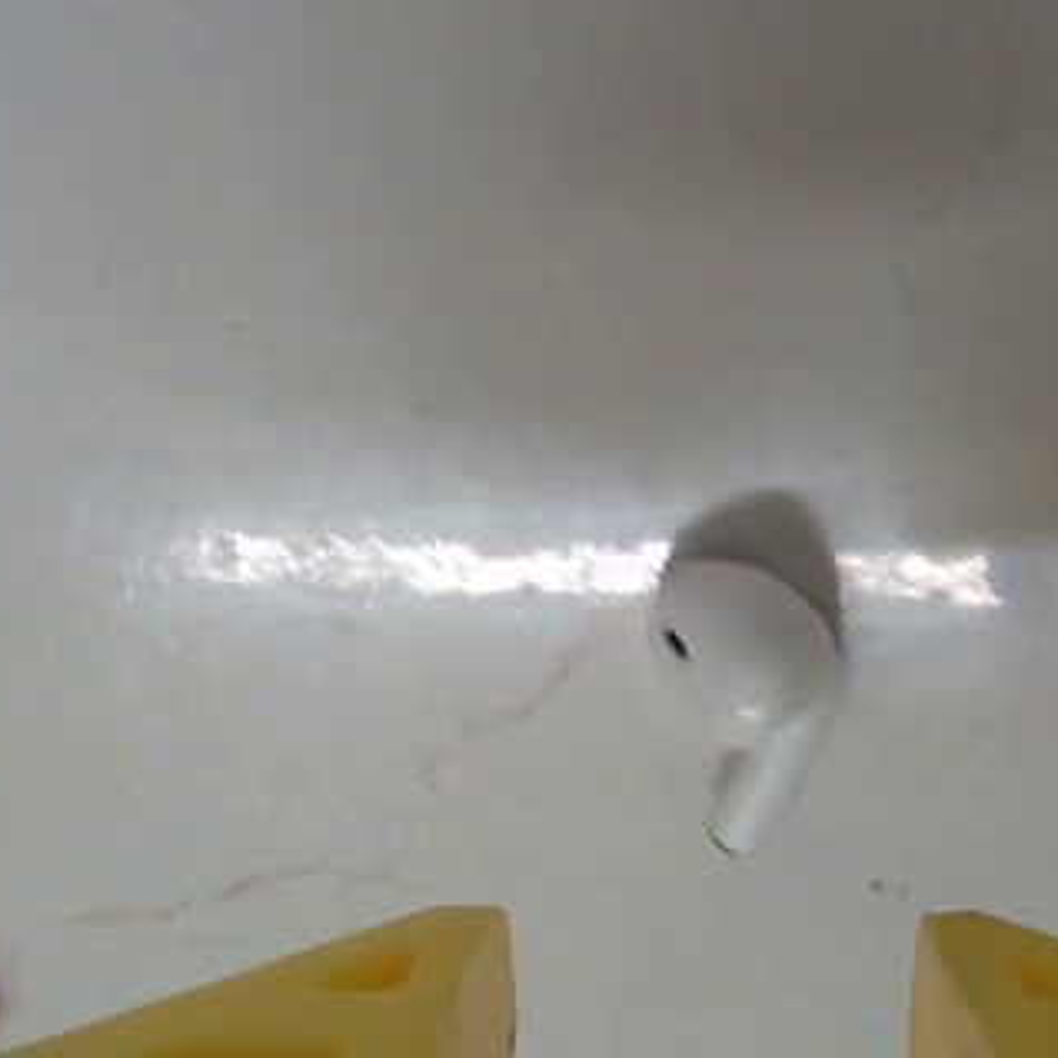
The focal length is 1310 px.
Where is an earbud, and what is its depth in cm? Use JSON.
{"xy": [750, 660], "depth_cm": 11.8}
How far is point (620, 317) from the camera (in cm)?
10.7
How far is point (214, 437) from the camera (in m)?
0.118
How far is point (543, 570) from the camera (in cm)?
12.1
